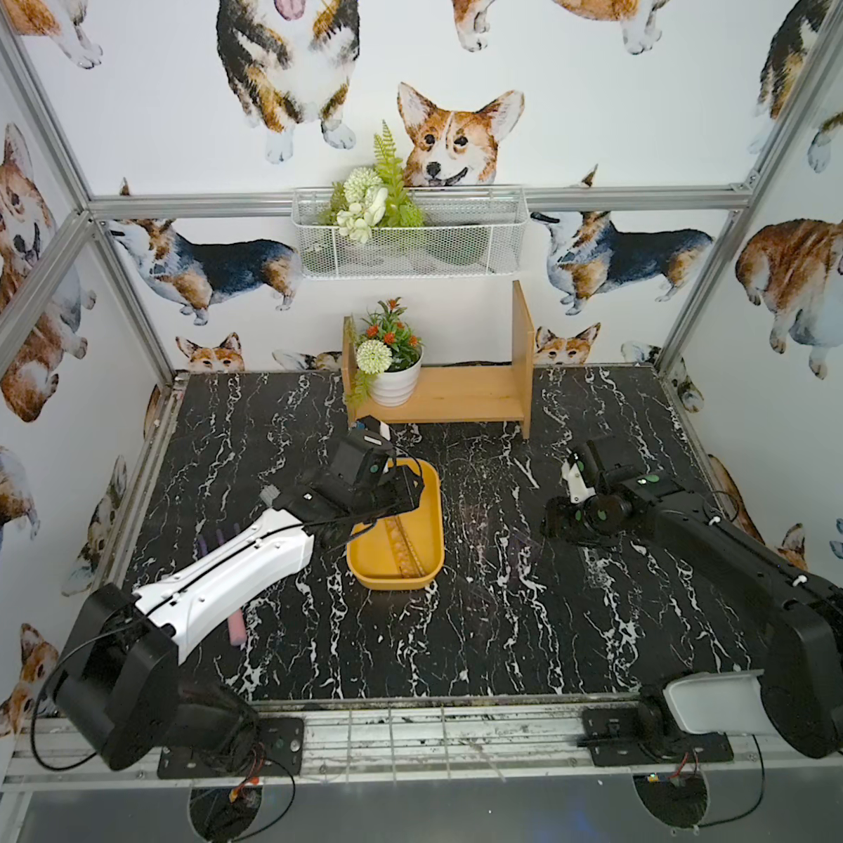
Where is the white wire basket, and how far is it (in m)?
(344, 232), 0.848 m
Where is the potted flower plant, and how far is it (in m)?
(388, 354), 0.954 m
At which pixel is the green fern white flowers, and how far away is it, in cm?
(365, 200), 81.0 cm
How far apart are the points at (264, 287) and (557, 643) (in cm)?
86.9
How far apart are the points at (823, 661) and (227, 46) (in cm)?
101.8
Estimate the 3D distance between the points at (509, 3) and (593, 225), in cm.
41.1
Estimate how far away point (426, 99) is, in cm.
84.3
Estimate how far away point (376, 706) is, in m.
0.81
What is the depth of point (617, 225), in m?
1.02
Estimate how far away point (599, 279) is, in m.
1.11
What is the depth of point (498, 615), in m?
0.88
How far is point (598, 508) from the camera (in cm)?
71.7
